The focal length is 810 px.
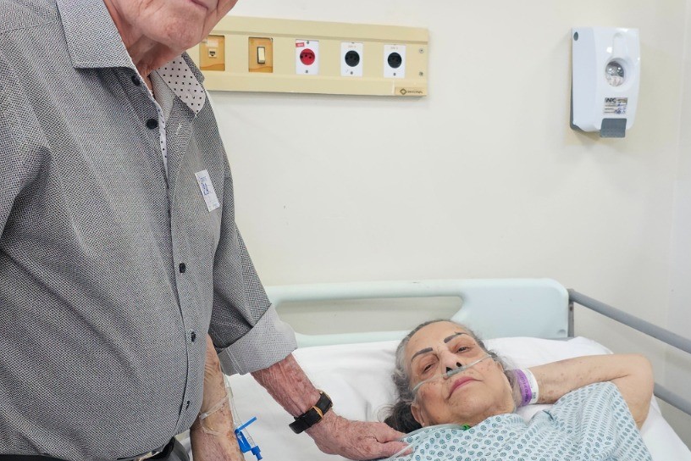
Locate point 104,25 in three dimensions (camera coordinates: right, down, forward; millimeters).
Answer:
(-332, -282, 1148)

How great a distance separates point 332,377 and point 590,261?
3.27 ft

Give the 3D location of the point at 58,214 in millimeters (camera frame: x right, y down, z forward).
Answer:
(-373, -19, 1073)

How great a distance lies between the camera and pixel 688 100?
2.47m

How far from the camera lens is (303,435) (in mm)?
1841

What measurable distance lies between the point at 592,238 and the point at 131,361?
1.72 metres

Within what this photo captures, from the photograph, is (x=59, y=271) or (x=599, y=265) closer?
(x=59, y=271)

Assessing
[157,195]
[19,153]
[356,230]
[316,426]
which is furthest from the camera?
[356,230]

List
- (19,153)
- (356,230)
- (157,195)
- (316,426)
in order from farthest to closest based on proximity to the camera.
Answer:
1. (356,230)
2. (316,426)
3. (157,195)
4. (19,153)

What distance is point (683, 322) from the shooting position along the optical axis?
249cm

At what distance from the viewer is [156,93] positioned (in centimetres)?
132

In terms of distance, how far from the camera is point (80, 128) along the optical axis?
1119mm

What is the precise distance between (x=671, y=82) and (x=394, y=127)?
928 mm

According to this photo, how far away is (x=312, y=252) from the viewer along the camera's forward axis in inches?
88.6

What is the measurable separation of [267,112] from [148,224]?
102cm

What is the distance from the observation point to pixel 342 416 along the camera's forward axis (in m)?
1.76

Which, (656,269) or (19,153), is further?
(656,269)

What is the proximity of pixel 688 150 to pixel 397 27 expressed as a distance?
101 cm

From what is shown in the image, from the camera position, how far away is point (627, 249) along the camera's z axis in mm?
2527

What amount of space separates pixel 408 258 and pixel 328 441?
82 cm

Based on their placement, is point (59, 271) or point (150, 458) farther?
point (150, 458)

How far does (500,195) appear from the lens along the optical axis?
2.39 metres

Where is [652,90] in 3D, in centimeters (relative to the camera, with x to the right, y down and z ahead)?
(96, -44, 249)
